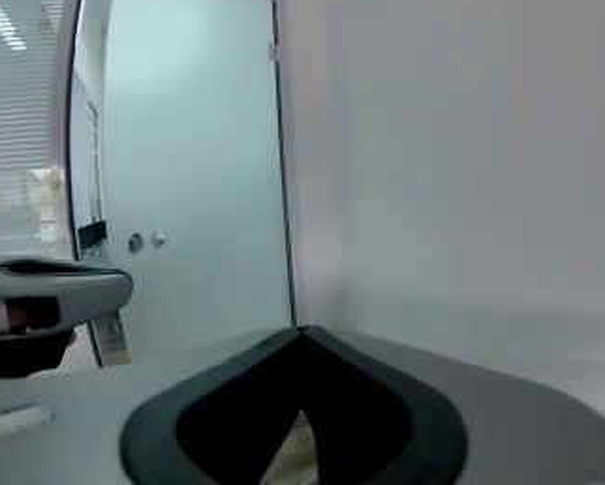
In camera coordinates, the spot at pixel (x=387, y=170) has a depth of 97.4 centimetres.
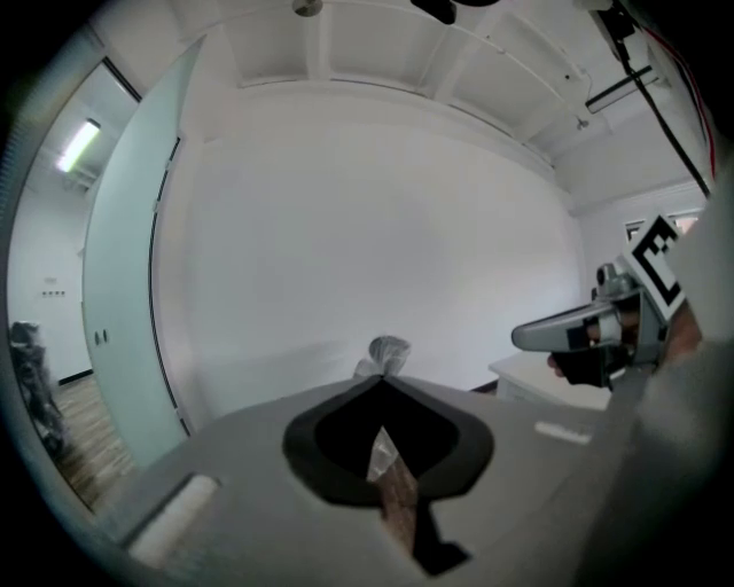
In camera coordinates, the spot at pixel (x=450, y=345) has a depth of 114.2 centimetres.
